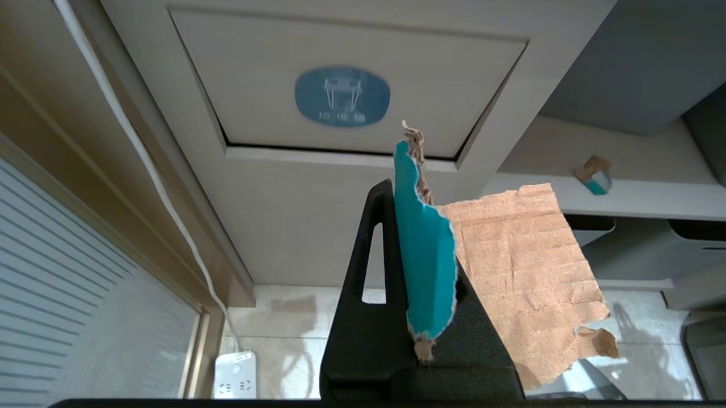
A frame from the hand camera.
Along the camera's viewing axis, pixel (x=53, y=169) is 33.4 centimeters out.
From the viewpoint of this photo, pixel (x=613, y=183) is 64.3 centimeters away.
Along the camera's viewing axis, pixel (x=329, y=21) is 29.7 centimeters out.
